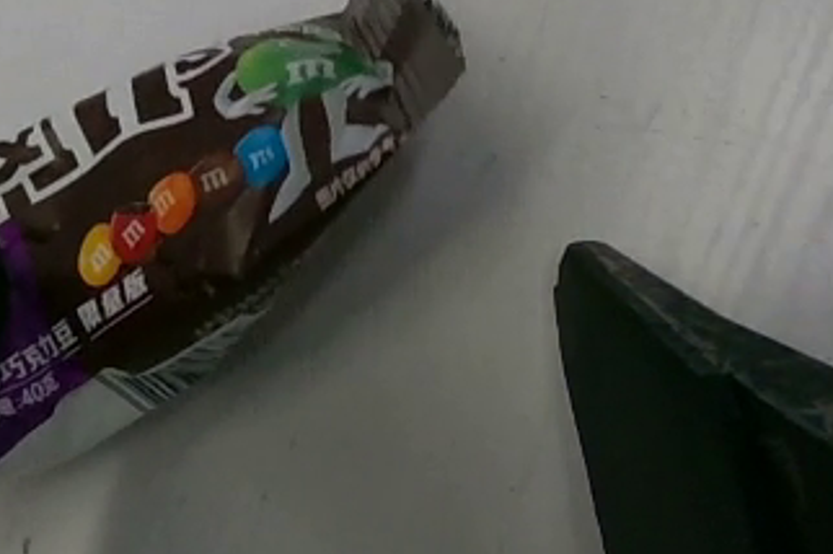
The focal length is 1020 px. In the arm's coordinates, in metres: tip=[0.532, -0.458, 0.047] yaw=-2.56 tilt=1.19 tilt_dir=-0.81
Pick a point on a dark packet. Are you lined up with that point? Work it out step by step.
Dark packet: pixel (151, 210)
Spot straight below the gripper: (275, 263)
Error right in the picture ~ -0.009 m
Error up in the picture ~ 0.006 m
Picture right, in the arm's axes = (cos(yaw), sin(yaw)) = (cos(-2.56), sin(-2.56)) = (-0.836, -0.549)
Picture up, in the arm's axes = (-sin(yaw), cos(yaw)) = (0.549, -0.836)
Move = error right * picture right + error up * picture up = -0.009 * (-0.836, -0.549) + 0.006 * (0.549, -0.836) = (0.011, 0.000) m
New position = tip + move = (0.532, -0.458) + (0.011, 0.000) = (0.543, -0.458) m
Length of the move = sqrt(0.011**2 + 0.000**2) = 0.011 m
Lined up (within 0.02 m)? 0.011 < 0.02, so yes
